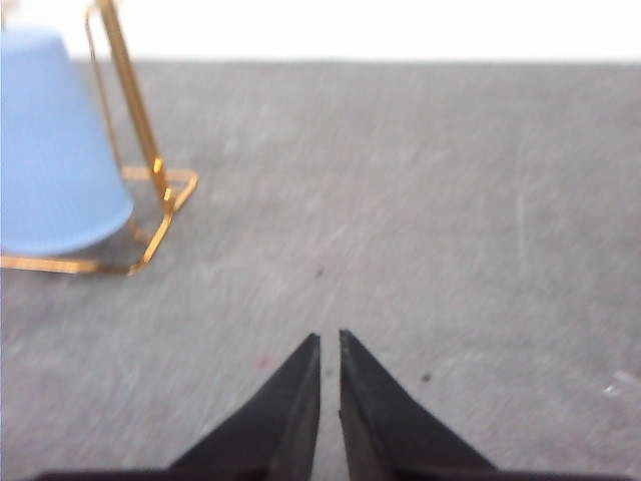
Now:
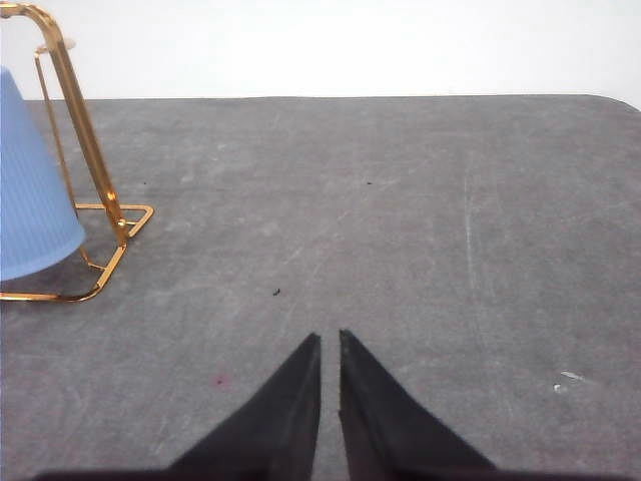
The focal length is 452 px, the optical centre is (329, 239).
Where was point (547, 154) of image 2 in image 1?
[609, 130]
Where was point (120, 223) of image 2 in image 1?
[166, 193]
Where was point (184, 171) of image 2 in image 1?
[227, 140]
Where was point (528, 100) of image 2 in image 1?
[590, 67]
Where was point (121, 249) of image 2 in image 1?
[167, 220]
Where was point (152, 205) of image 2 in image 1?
[196, 174]
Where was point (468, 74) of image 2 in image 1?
[526, 36]
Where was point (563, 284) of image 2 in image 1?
[621, 277]
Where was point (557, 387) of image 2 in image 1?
[608, 390]
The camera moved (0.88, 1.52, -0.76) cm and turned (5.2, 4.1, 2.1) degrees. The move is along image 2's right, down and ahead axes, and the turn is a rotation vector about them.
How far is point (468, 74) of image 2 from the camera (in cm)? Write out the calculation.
In image 1: (526, 36)
Lens distortion: small
With the camera's turn undone = (526, 36) rotated by (-5.2, -4.1, -2.1) degrees = (476, 82)
Shift in x = 476 − 468 = 8 px, too small to triangulate
Estimated depth ≈ 66.9 cm
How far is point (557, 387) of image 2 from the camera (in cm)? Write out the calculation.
In image 1: (608, 390)
Lens distortion: small
With the camera's turn undone = (608, 390) rotated by (-5.2, -4.1, -2.1) degrees = (579, 420)
Shift in y = 420 − 387 = 33 px
Pixels from centre = 420 − 239 = 181 px
Depth = (focal length × move down − pixels from centre × move ahead) / shift = (452 × 1.52 − 181 × (-0.76)) / 33 = (687.04 − (-137.56)) / 33 = 824.6 / 33 = 25.0 cm
